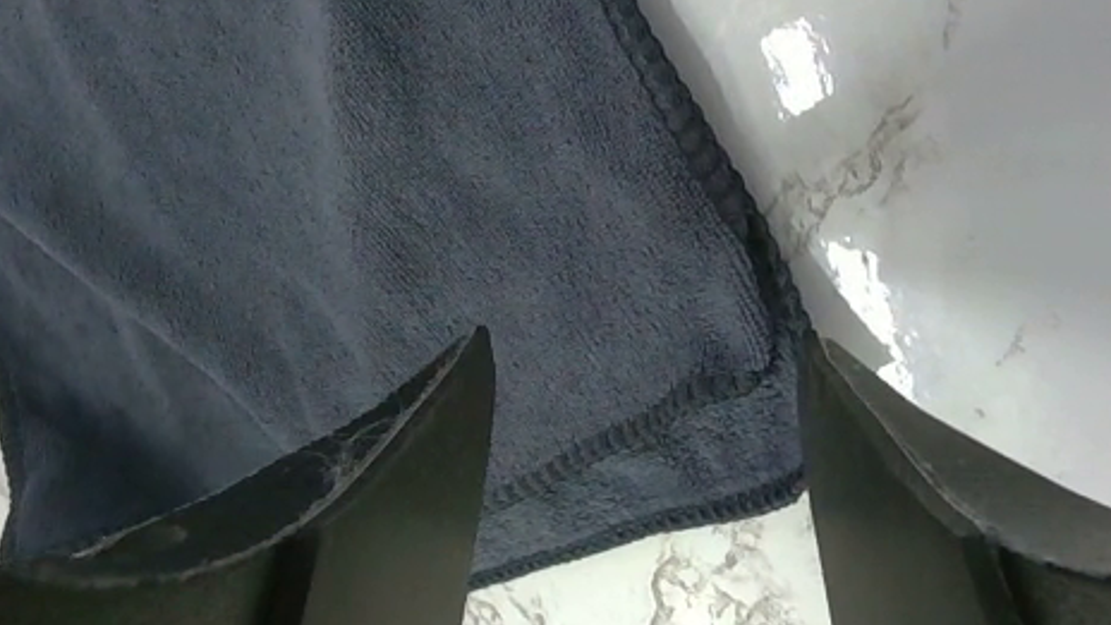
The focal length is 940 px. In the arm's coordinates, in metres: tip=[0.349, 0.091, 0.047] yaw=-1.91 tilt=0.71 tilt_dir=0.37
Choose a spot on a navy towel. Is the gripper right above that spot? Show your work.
Navy towel: at (288, 89)
Spot straight below the gripper: (720, 294)
Offset right in the picture ≈ -0.106 m
Offset up in the picture ≈ 0.028 m
Picture right, in the arm's axes = (cos(yaw), sin(yaw)) = (cos(-1.91), sin(-1.91)) = (-0.333, -0.943)
Picture up, in the arm's axes = (-sin(yaw), cos(yaw)) = (0.943, -0.333)
Move = offset right × picture right + offset up × picture up = -0.106 × (-0.333, -0.943) + 0.028 × (0.943, -0.333) = (0.062, 0.091) m
New position = tip + move = (0.349, 0.091) + (0.062, 0.091) = (0.411, 0.182) m
Distance to move = √(0.062² + 0.091²) = 0.110 m
Lined up (within 0.02 m)? 0.110 ≥ 0.02, so no
